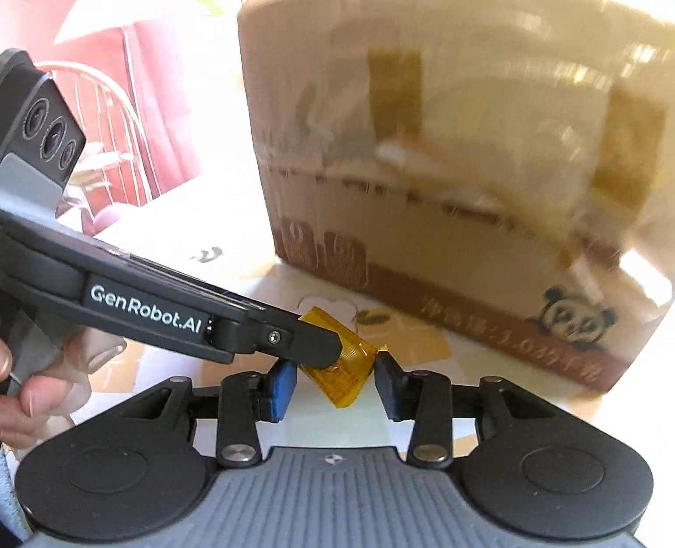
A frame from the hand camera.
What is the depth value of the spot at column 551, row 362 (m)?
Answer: Looks like 0.166 m.
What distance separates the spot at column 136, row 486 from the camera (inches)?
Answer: I'd estimate 1.6 in.
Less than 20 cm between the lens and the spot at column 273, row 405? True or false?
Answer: True
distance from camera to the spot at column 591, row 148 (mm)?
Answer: Maybe 97 mm.
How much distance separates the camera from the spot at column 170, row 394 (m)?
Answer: Close to 0.078 m.
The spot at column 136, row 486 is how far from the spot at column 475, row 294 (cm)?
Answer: They're about 18.2 cm apart.
